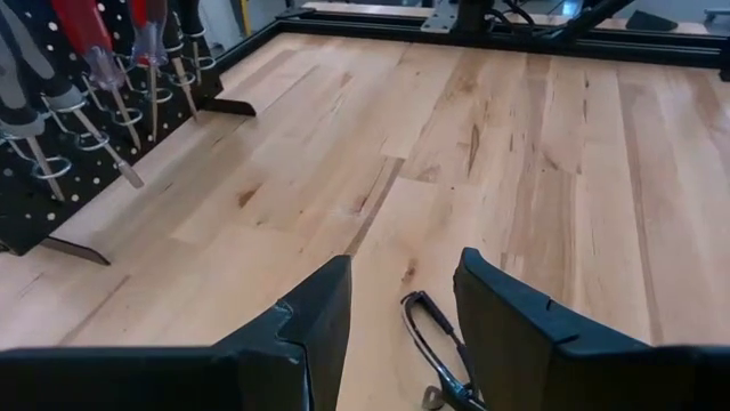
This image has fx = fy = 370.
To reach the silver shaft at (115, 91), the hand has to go left.
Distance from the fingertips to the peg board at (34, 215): 36.5 centimetres.
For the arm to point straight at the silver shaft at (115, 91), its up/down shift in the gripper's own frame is 4.2 centimetres up.
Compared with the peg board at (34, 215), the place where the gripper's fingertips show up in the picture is lower.
